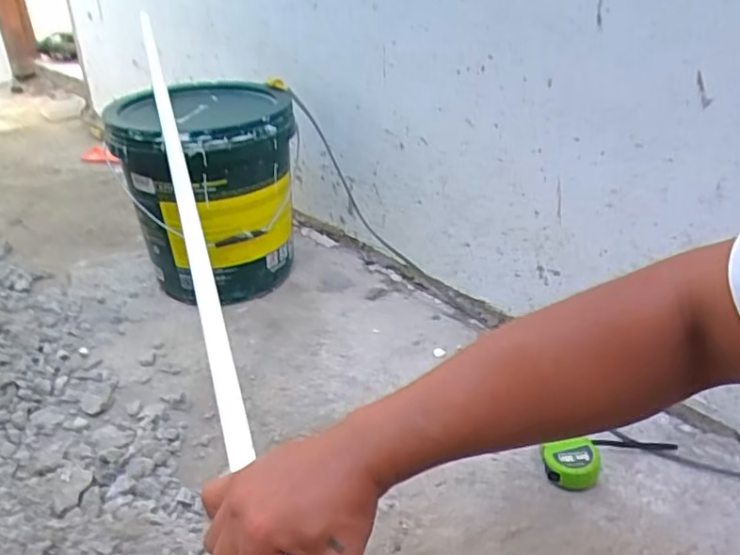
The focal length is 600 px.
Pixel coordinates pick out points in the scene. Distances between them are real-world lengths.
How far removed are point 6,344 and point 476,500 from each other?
735mm

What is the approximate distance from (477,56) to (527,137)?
132mm

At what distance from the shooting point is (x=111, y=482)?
2.289 ft

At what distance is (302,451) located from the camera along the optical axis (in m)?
0.40

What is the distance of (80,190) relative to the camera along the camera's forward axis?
1486mm

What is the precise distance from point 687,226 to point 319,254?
2.286 ft

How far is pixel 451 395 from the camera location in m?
0.39

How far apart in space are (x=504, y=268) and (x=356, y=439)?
1.939 feet

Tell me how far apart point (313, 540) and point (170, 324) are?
71.5cm

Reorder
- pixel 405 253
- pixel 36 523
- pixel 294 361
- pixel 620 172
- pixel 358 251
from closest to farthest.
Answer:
1. pixel 36 523
2. pixel 620 172
3. pixel 294 361
4. pixel 405 253
5. pixel 358 251

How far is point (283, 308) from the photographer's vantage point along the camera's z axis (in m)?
1.04

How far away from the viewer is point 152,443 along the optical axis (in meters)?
0.77

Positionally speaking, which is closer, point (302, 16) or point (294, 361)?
point (294, 361)

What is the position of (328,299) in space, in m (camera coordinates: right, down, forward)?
(-0.075, 0.040, 1.068)

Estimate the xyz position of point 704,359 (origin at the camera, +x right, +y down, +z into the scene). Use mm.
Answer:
(196, 48, 349)

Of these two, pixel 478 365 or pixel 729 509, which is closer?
pixel 478 365

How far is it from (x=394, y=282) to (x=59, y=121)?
5.181 feet

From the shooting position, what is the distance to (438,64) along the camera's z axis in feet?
2.90

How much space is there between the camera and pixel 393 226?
1.08 metres

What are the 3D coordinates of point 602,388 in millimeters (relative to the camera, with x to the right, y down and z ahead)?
(145, 70, 372)

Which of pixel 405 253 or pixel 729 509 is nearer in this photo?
pixel 729 509

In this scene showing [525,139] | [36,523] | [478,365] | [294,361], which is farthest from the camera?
[294,361]

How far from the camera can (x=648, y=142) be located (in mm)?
712
